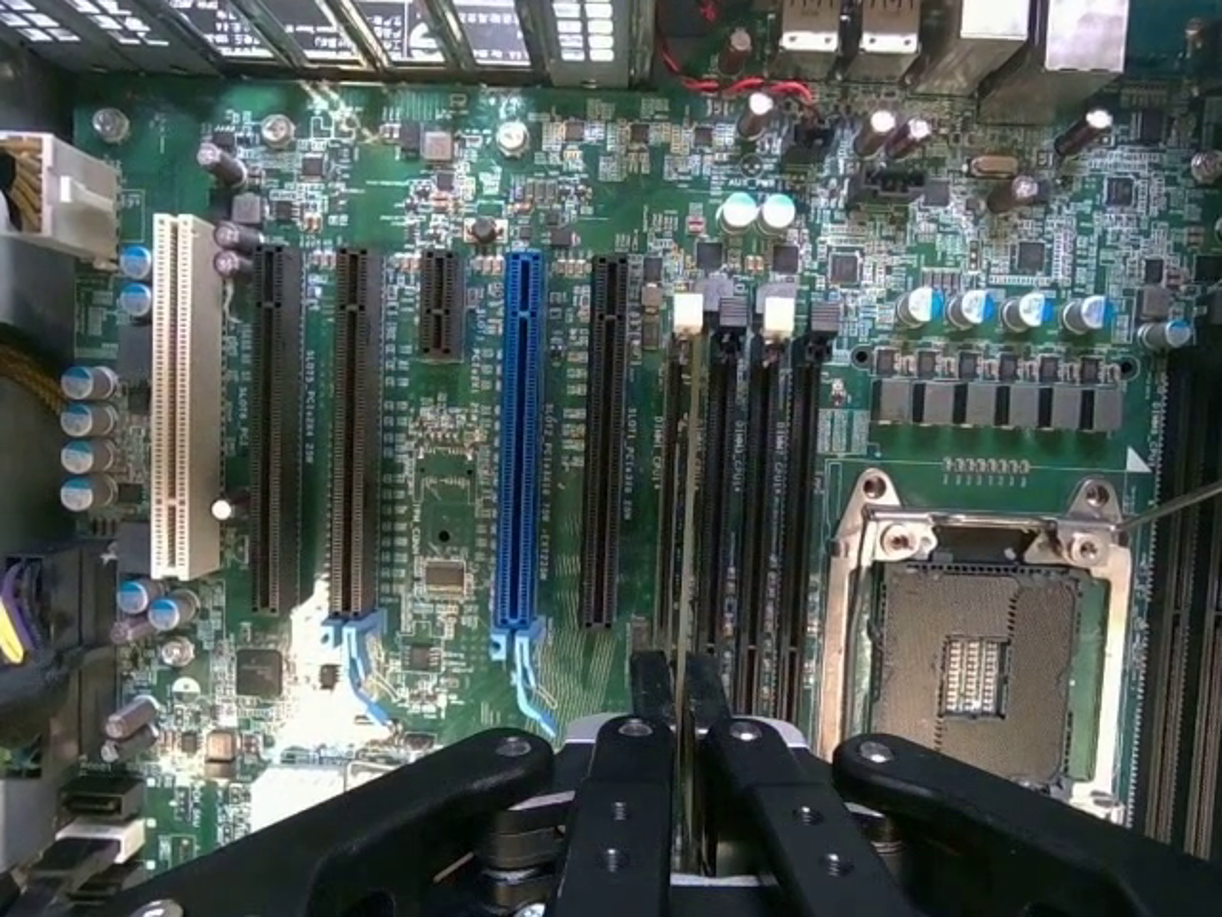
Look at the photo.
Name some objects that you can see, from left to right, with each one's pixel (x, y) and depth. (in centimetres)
white power connector: [62, 197], 16.3 cm
green computer motherboard: [948, 306], 18.3 cm

